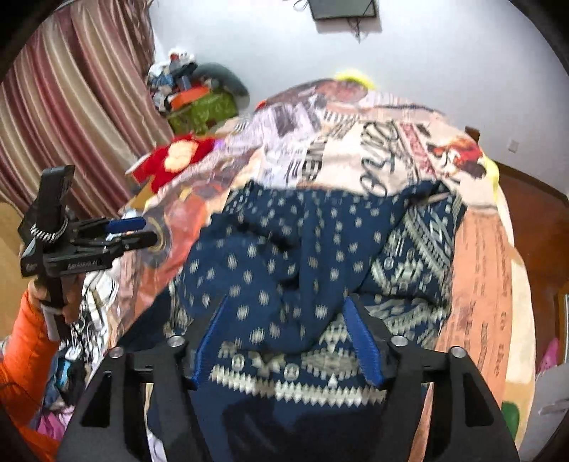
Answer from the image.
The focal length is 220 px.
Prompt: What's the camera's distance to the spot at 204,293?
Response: 200 mm

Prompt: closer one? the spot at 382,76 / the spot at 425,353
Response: the spot at 425,353

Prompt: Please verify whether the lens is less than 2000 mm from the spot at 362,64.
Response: yes

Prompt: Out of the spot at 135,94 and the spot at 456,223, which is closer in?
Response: the spot at 456,223

